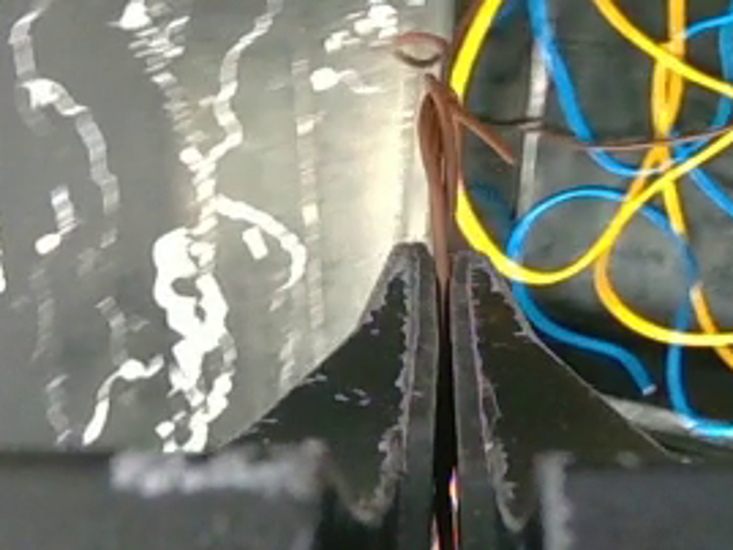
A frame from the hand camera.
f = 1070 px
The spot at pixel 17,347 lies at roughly 44 cm from the camera.
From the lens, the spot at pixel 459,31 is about 26 cm away.
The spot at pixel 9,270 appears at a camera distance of 43 cm.
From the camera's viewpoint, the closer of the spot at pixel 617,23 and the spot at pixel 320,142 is the spot at pixel 617,23.
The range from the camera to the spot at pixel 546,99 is 32 cm.
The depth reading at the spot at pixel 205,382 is 41 cm.
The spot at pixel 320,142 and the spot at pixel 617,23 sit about 11 cm from each other.
